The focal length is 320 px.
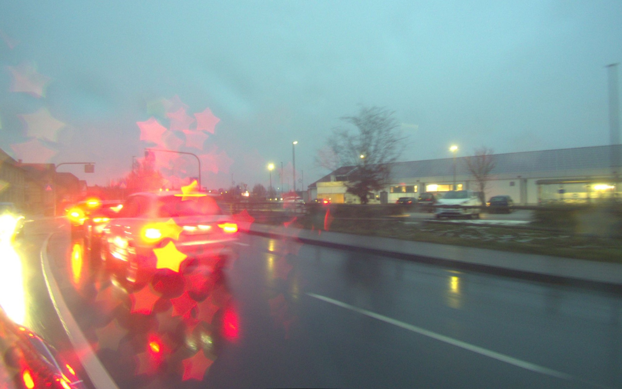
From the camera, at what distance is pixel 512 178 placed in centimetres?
3946

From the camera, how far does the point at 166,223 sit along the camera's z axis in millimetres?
5330

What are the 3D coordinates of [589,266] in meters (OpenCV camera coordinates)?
(5.86, 1.47, 6.70)

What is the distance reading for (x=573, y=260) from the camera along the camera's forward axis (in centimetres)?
712

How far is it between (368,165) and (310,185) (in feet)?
148

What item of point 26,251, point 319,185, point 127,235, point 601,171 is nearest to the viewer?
point 127,235

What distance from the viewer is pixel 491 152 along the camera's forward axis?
30172 mm

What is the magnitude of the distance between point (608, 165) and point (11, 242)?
160ft

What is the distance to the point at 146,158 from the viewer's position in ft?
96.0

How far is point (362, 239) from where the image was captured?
11.2 metres

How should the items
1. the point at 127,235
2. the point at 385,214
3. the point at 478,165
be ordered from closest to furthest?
the point at 127,235 → the point at 385,214 → the point at 478,165

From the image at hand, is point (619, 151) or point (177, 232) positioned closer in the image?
point (177, 232)

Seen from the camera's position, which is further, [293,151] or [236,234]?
[293,151]

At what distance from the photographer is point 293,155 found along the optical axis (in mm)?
28663

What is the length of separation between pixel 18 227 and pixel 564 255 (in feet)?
63.2

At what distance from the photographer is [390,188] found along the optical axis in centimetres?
2071

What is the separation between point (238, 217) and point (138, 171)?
34.8 metres

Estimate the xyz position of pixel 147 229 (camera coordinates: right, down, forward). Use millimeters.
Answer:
(-2604, 571, 5306)

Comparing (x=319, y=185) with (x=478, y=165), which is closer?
(x=478, y=165)

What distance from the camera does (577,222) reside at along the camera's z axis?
1252 cm

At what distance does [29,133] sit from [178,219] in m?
39.0

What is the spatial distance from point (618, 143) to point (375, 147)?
11681 millimetres

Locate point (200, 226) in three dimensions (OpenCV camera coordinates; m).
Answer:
(-1.85, 0.55, 5.64)
